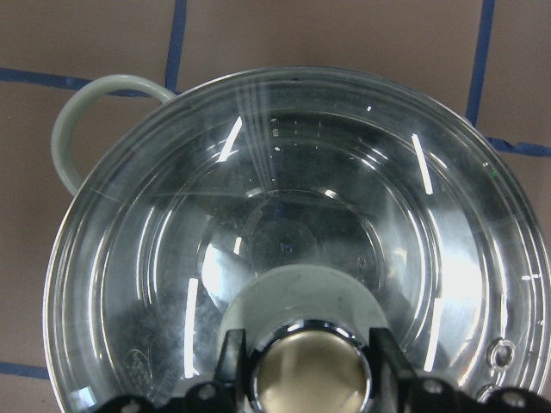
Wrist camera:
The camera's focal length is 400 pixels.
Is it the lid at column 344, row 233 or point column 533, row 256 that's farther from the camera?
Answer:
The lid at column 344, row 233
